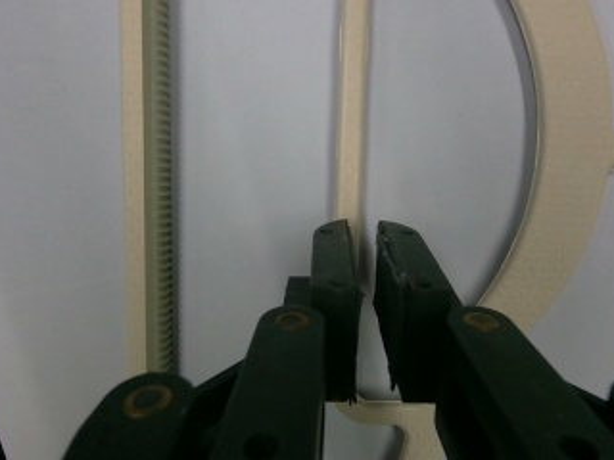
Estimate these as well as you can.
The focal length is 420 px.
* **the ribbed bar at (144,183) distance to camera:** 114 mm
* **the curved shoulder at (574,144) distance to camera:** 107 mm
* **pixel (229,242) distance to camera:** 116 mm
